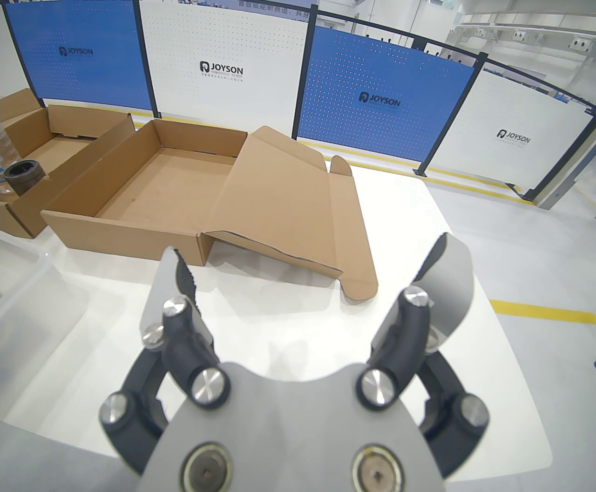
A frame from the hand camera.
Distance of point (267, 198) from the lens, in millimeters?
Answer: 371 mm.
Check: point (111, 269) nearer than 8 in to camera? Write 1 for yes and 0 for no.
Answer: 0
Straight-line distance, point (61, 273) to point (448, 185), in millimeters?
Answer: 2756 mm.
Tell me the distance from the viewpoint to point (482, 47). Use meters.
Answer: 2.231 m.
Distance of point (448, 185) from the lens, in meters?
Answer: 2.236 m.
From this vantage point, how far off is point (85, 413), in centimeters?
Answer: 18.9 cm.
